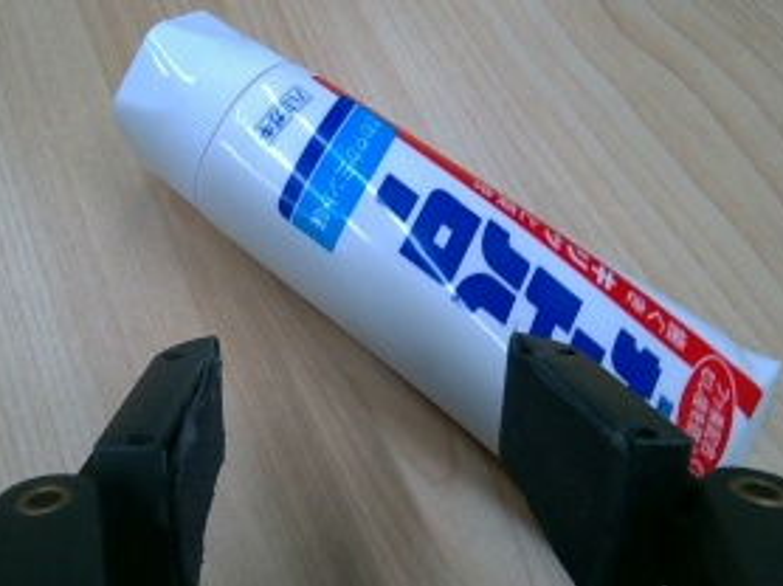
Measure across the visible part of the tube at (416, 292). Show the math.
Physical span ≈ 4.2 cm
Edge pixels: (378, 355), (485, 183)
Span in pixels = sqrt((485 - 378)^2 + (355 - 183)^2) = 203 px
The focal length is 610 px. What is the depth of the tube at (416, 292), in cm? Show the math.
Distance from the camera = focal length * physical span / span in pixels = 610 * 4.2 / 203 = 12.6 cm
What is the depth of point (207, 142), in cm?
12.5
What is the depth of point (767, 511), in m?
0.062
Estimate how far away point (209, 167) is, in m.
0.127
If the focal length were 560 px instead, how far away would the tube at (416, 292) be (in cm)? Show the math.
Distance from the camera = focal length * physical span / span in pixels = 560 * 4.2 / 203 = 11.6 cm
